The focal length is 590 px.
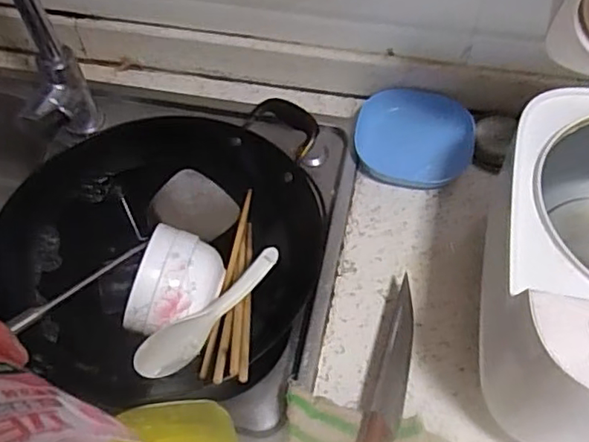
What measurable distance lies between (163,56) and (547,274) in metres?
0.530

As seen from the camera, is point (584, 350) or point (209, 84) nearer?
point (584, 350)

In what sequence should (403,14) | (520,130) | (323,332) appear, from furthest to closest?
1. (403,14)
2. (323,332)
3. (520,130)

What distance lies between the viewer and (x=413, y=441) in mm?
514

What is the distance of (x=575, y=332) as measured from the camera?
1.214ft

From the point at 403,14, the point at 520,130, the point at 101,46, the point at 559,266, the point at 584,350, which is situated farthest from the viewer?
the point at 101,46

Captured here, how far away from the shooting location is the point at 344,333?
22.65 inches

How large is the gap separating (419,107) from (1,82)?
53.0 cm

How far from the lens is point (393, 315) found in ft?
1.886

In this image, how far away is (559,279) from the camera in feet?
1.413

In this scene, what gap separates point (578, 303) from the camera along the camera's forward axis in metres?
0.381

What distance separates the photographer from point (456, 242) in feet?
2.047

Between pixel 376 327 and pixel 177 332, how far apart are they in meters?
0.192

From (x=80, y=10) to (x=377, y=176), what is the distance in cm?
41.4

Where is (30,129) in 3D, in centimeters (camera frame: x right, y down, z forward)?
(-28.3, -9.8, 63.8)

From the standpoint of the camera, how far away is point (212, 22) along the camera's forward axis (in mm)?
702

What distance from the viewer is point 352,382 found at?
0.548m

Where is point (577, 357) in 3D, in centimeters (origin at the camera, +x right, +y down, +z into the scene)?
(17.3, 8.3, 36.3)

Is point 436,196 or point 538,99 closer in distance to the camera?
point 538,99

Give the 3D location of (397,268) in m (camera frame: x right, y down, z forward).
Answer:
(0.106, 0.049, 0.611)

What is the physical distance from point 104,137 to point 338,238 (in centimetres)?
29.5

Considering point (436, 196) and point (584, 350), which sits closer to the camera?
point (584, 350)

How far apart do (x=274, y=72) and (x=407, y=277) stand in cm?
30.8
